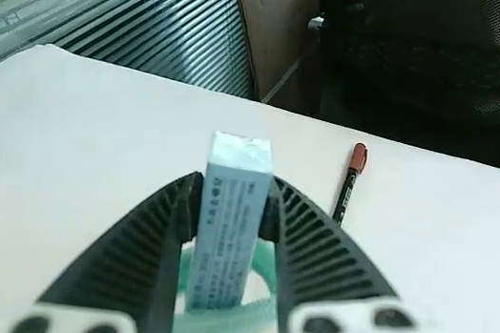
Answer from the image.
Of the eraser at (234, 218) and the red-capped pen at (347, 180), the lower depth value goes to the eraser.
